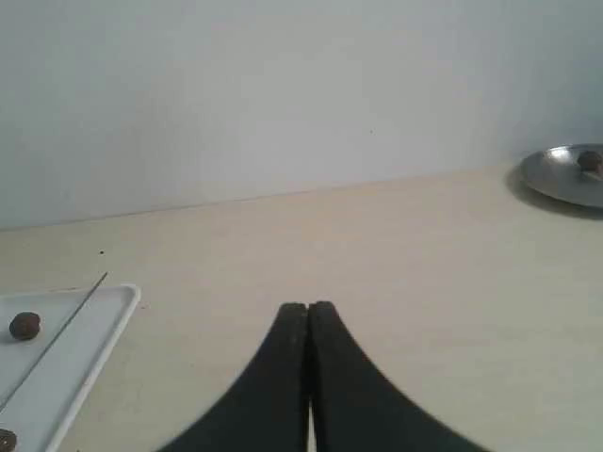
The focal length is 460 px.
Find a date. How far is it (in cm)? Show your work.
Position in the image: (24, 325)
Opposite edges: (25, 312), (25, 340)
Span in pixels = 340 − 312 = 28 px
True span ≈ 2.7 cm
Distance from the camera = focal length × true span / span in pixels = 460 × 2.7 / 28 = 44.4 cm
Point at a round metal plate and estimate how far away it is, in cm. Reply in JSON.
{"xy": [565, 174], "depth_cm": 60.7}
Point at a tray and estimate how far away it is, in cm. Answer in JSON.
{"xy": [86, 354], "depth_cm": 42.6}
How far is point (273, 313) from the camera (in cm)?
44.7
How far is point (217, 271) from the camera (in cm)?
52.4
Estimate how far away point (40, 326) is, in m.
0.471
